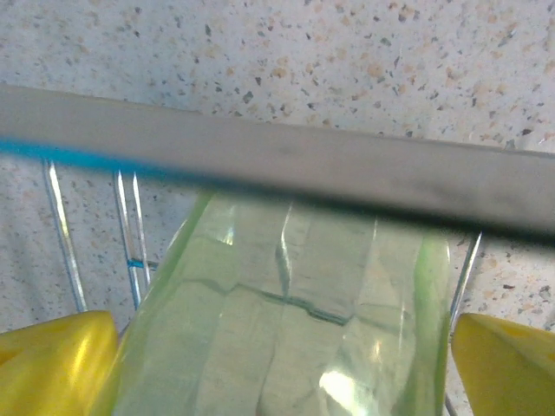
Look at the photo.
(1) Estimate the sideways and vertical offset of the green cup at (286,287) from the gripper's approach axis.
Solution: The gripper should go 2 mm right and 22 mm down.
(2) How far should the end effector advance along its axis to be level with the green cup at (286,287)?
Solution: Still 45 mm.
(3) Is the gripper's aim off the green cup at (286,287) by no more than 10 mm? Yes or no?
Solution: No.
